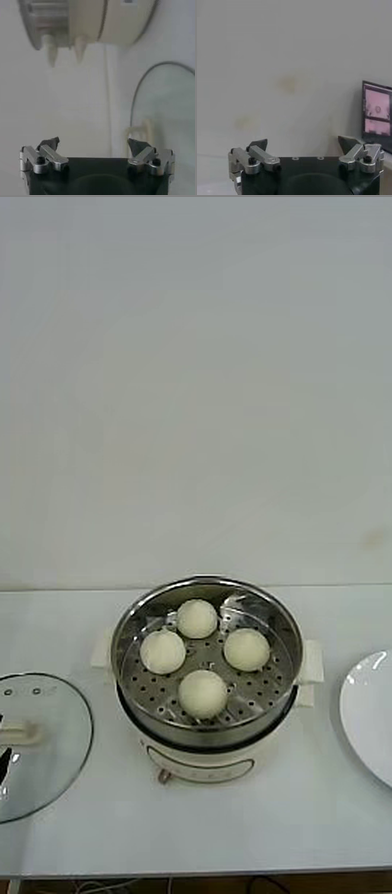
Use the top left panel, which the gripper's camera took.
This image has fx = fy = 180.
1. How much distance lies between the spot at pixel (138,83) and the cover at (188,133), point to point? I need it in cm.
17.3 cm
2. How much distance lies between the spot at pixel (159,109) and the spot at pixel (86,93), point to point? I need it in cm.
37.5 cm
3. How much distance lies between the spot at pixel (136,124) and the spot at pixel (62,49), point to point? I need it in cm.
40.7 cm
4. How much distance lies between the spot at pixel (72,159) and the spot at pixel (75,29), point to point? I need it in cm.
22.5 cm
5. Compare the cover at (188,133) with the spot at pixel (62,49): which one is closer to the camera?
The cover at (188,133)
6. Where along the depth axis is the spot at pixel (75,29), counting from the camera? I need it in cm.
30.3 cm
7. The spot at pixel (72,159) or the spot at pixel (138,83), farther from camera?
The spot at pixel (138,83)
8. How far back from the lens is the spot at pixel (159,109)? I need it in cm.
32.4 cm
